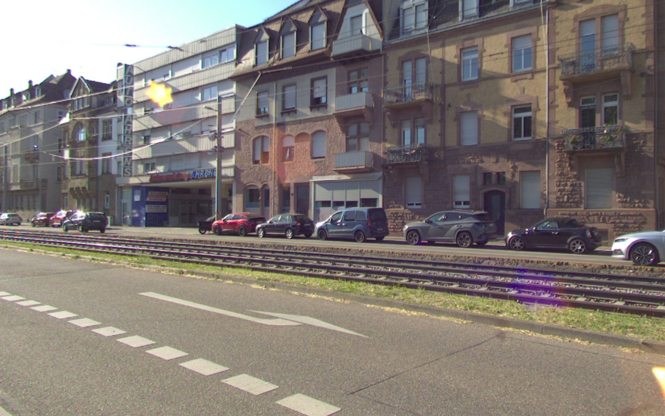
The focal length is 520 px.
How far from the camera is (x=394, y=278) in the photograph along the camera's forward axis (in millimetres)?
12217

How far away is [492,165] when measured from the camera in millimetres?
27261

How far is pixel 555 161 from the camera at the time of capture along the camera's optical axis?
24.9 m

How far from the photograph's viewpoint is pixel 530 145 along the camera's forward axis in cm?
2587

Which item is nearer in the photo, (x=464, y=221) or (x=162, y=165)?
(x=464, y=221)

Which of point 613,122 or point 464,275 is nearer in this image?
point 464,275

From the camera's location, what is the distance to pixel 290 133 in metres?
37.5

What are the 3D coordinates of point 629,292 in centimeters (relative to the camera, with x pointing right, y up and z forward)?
(522, -145, 910)

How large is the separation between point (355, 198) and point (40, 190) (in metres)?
52.4

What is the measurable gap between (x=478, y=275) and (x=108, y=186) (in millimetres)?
51098

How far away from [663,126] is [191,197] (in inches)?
1715

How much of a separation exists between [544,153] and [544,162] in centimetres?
42

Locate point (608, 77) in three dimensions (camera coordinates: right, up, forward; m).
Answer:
(12.53, 5.75, 23.36)

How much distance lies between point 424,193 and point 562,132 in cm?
819

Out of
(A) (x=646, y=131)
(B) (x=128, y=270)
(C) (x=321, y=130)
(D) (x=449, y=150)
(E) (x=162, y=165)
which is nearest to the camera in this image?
(B) (x=128, y=270)

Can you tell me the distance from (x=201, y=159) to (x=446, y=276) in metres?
36.5

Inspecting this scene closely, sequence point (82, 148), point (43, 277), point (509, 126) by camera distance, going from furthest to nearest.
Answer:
1. point (82, 148)
2. point (509, 126)
3. point (43, 277)

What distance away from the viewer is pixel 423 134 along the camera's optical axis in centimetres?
2979

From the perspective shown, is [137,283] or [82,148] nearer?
[137,283]

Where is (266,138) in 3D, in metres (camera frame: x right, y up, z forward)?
(-4.94, 5.13, 39.41)

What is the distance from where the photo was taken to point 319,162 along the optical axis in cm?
3557

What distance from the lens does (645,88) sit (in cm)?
2243

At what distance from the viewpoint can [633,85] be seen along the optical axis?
74.5ft
